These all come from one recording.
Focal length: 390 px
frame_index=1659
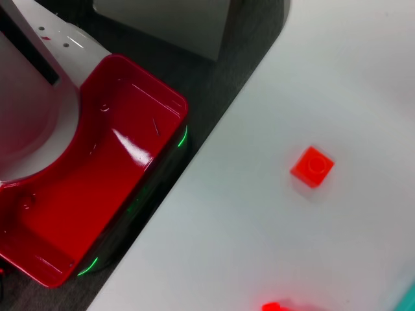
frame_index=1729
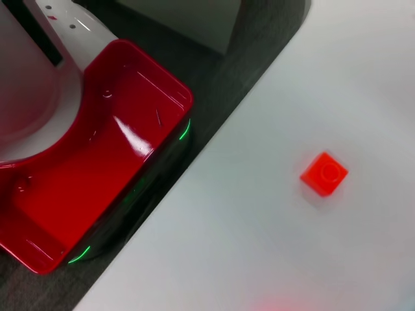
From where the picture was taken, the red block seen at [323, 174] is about 0.188 m away.
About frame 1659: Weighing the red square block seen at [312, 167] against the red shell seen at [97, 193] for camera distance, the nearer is the red square block.
